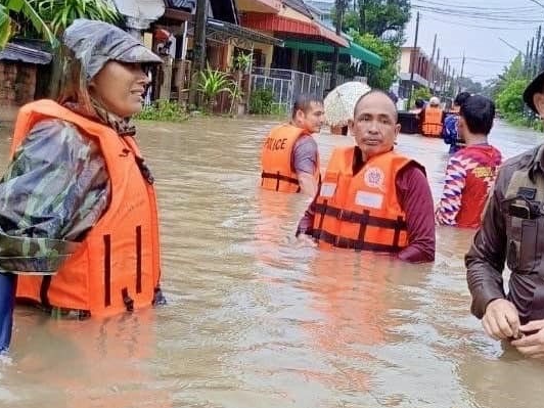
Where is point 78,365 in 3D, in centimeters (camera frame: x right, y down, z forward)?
(-68, 57, 344)

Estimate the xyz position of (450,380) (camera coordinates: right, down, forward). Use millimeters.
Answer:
(674, 669, 3591)

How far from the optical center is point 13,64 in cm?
1596

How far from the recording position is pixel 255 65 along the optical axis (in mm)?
34571

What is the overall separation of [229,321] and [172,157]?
8.45 metres

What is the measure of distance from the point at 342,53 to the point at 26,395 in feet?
136

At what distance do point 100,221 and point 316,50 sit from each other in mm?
38023

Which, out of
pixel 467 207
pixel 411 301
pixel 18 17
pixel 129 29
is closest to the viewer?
pixel 411 301

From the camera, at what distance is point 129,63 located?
3.63 meters

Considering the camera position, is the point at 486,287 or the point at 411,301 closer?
the point at 486,287

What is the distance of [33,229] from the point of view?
10.9ft

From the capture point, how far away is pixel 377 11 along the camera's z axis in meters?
61.9

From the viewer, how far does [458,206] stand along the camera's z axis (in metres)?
7.44

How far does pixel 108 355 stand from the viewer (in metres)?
3.55

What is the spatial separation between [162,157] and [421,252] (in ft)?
24.3

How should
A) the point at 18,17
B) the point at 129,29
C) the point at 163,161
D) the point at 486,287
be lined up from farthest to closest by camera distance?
the point at 129,29, the point at 18,17, the point at 163,161, the point at 486,287

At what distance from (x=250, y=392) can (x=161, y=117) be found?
669 inches

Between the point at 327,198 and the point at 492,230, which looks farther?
the point at 327,198

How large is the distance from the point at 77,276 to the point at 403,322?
168 cm

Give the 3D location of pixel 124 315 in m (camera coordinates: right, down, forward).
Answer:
(-0.58, 0.44, 3.79)

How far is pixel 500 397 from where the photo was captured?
11.1 ft

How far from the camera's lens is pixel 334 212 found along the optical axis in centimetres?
586

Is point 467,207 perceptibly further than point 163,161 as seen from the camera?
No
